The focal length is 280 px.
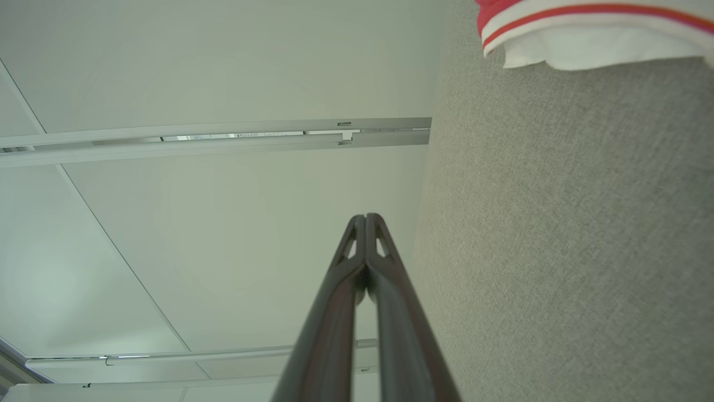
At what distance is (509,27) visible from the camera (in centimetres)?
14.1

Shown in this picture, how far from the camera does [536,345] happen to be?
18.3 cm

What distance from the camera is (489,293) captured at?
23.6cm

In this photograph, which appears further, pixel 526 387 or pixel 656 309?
pixel 526 387

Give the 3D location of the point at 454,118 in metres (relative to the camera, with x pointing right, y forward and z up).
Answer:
(0.106, 0.296, 0.087)

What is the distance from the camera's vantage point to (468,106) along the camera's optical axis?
0.263 metres

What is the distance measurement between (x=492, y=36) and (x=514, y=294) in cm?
17.5

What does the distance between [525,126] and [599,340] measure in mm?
131

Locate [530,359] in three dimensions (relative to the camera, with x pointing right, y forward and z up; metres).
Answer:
(0.122, 0.189, -0.112)

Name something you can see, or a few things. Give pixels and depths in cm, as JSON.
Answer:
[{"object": "hem", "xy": [586, 39], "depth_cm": 11.5}]

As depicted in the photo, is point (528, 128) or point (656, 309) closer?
point (656, 309)

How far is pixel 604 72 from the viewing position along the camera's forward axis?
126mm

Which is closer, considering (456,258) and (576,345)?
(576,345)

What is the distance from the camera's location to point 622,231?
123 millimetres

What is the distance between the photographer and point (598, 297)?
0.449 feet

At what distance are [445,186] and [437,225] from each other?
6.3 centimetres

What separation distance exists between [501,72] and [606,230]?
136 millimetres

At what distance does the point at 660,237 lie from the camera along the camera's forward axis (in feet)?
0.353
